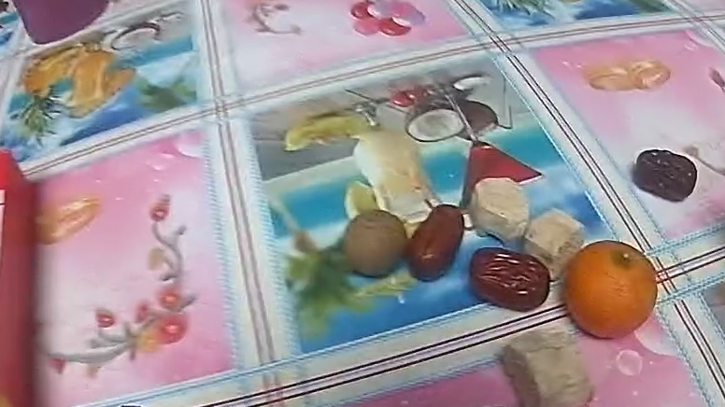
**If the single dark date and the brown round fruit at [375, 242] exchange spots in this image, where does the single dark date sit relative to the brown round fruit at [375, 242], right or left?
A) right B) left**
B

**Someone meant to say 'the right one' of the brown round fruit at [375, 242] and the single dark date, as the camera sees them, but said 'the left one' by mistake. Which did they intend, the single dark date or the brown round fruit at [375, 242]?
A) the single dark date B) the brown round fruit**
A

